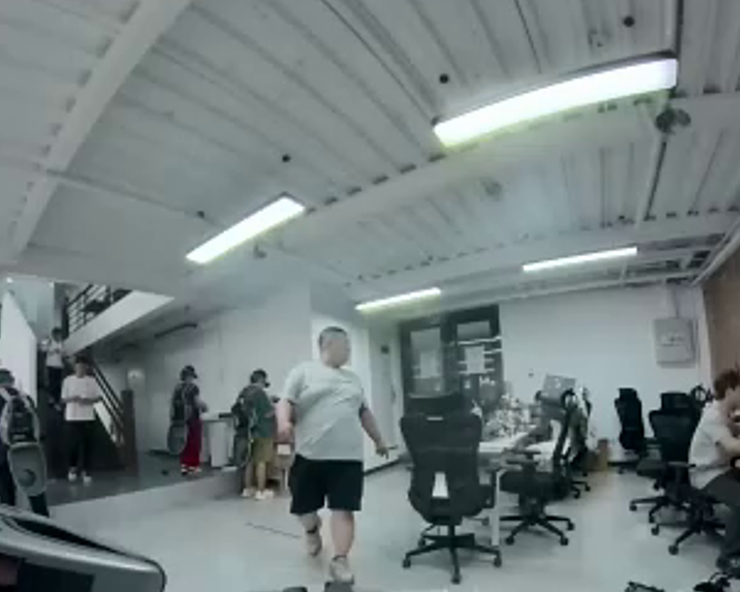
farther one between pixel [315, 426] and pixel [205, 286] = pixel [205, 286]
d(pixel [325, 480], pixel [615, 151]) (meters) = 3.2
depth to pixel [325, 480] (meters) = 2.1
